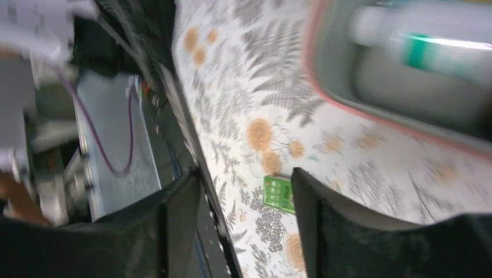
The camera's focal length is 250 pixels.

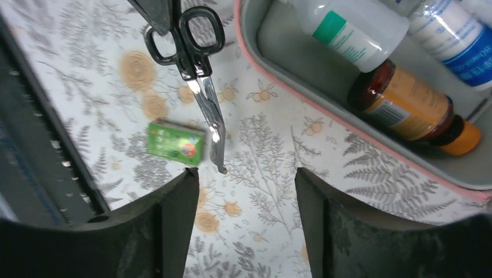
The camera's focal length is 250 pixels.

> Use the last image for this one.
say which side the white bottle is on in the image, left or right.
right
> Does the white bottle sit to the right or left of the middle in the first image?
right
